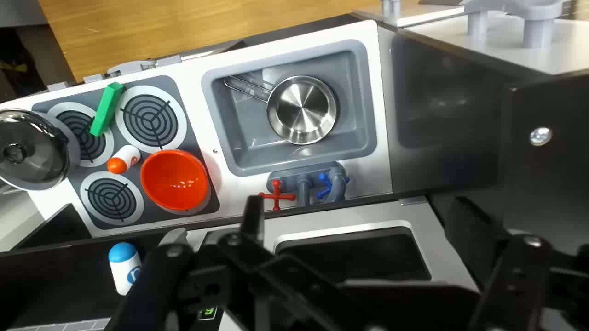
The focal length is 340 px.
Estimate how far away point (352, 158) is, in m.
0.570
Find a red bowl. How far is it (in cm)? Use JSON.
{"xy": [175, 180], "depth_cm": 57.9}
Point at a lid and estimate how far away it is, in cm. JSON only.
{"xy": [29, 154], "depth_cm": 49.7}
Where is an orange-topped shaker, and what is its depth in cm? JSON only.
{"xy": [124, 159], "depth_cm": 54.3}
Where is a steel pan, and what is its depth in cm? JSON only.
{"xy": [302, 111], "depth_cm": 58.5}
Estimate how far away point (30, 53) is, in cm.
119.5
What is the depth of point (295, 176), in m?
0.546
